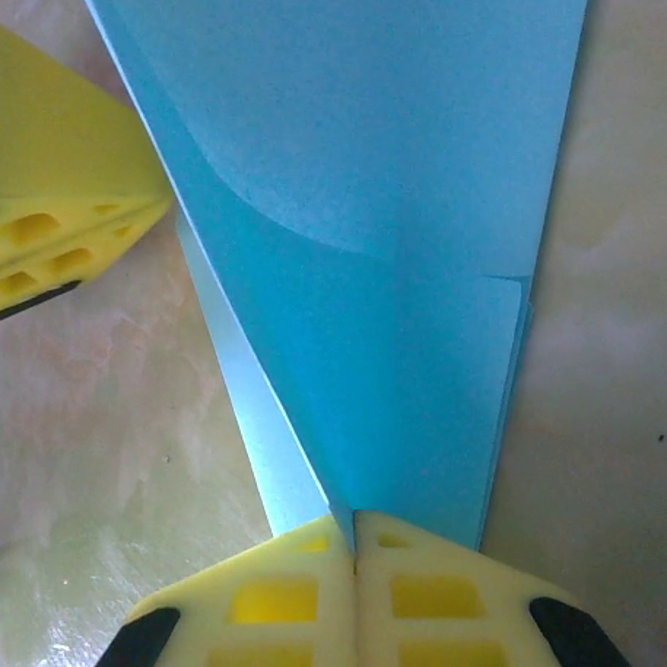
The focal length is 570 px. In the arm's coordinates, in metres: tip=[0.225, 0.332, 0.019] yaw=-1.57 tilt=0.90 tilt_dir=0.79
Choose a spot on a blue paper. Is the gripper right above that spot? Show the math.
Blue paper: pixel (356, 123)
Where the gripper would land: (382, 532)
Gap right in the image ≈ 0.002 m
Gap up in the image ≈ 0.073 m
Image right, in the arm's axes = (cos(yaw), sin(yaw)) = (cos(-1.57), sin(-1.57)) = (0.001, -1.000)
Image up, in the arm's axes = (-sin(yaw), cos(yaw)) = (1.000, 0.001)
Move = gap right * image right + gap up * image up = 0.002 * (0.001, -1.000) + 0.073 * (1.000, 0.001) = (0.073, -0.002) m
Target = tip + move = (0.225, 0.332) + (0.073, -0.002) = (0.298, 0.330) m
Distance to move = sqrt(0.073^2 + (-0.002)^2) = 0.073 m
Lined up (within 0.02 m)? 0.073 >= 0.02, so no
